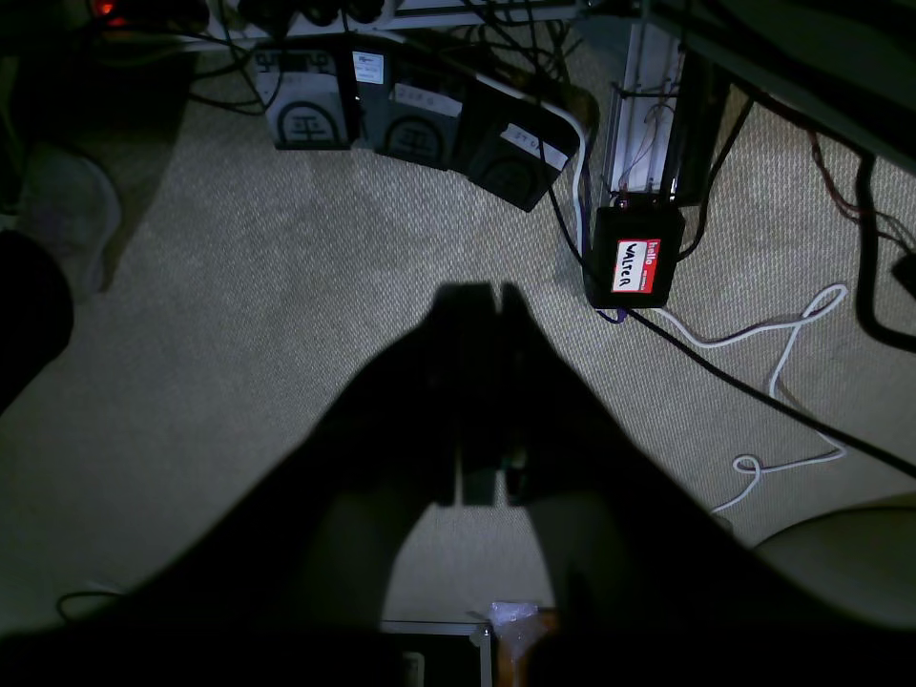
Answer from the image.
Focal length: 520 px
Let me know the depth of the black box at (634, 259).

57.0 cm.

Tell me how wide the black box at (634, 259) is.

9.8 cm.

